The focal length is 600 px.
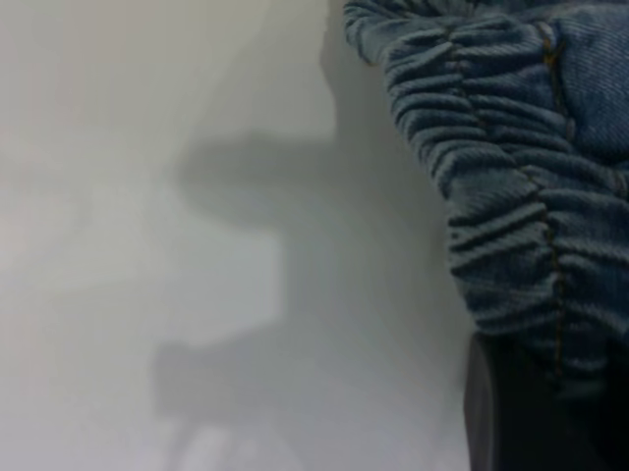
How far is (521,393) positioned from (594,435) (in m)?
0.019

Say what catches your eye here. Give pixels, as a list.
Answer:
- waistband (492, 147)

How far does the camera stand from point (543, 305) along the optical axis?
0.405 feet

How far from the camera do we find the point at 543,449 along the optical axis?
0.278 feet

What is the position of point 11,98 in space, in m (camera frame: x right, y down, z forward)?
(-0.109, -0.051, 0.215)

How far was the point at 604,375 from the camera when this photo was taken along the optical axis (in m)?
0.107

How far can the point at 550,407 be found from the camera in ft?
0.322

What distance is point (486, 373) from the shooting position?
110 millimetres

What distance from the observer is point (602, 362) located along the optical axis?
112 mm

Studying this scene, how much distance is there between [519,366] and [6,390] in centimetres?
18.6

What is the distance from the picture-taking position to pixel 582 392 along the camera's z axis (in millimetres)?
111

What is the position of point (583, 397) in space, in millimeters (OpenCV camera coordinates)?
(48, 28, 111)

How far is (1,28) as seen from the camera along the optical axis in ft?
0.696
